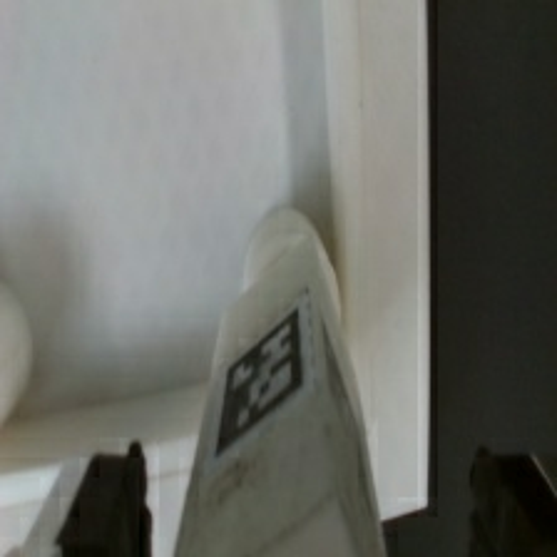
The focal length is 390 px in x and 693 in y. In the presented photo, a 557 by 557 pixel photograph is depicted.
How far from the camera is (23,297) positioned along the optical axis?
147mm

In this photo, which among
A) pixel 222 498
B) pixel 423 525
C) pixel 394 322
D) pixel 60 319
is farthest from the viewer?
pixel 423 525

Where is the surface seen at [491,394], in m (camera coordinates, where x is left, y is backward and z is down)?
(-0.088, -0.166, 0.028)

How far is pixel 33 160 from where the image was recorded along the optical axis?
0.140m

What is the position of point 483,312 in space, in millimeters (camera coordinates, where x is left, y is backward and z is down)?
(-82, -161, 9)

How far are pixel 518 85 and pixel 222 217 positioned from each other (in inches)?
4.53

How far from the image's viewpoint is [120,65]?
13.7 centimetres

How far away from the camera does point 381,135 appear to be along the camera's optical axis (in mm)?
119

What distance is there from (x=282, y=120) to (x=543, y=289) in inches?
4.49

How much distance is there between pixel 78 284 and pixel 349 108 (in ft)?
0.345

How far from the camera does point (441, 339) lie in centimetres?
16.1

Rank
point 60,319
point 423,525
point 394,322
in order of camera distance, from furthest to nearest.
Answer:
point 423,525
point 60,319
point 394,322

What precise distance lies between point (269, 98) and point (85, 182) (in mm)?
68

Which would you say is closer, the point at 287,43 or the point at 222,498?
the point at 222,498

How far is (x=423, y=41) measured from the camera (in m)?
0.116

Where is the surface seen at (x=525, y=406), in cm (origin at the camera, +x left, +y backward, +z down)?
(-10.4, -16.8, 3.2)

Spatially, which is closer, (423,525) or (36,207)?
(36,207)

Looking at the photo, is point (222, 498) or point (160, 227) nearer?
point (222, 498)

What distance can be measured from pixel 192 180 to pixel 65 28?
5.0 cm

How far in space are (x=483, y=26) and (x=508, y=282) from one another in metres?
0.058

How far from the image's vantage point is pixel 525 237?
0.157 m

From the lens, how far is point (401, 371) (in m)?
0.131

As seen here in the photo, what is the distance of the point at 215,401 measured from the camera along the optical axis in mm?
88
